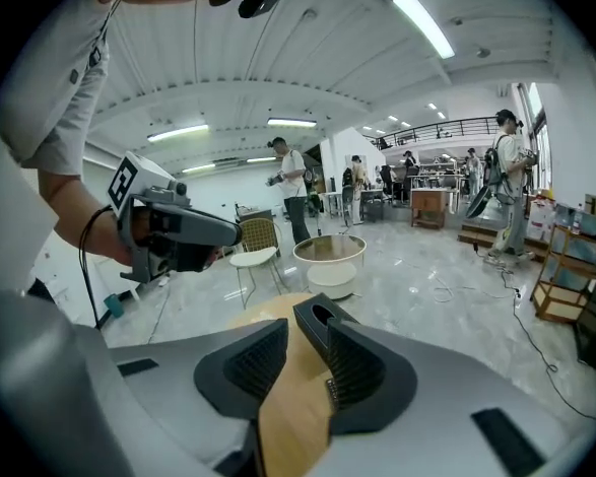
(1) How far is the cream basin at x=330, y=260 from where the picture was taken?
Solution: That's 100.5 cm.
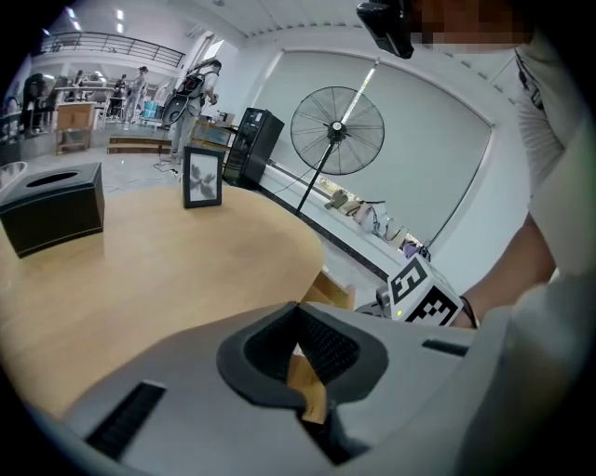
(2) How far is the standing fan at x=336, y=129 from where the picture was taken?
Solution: That's 99.4 cm.
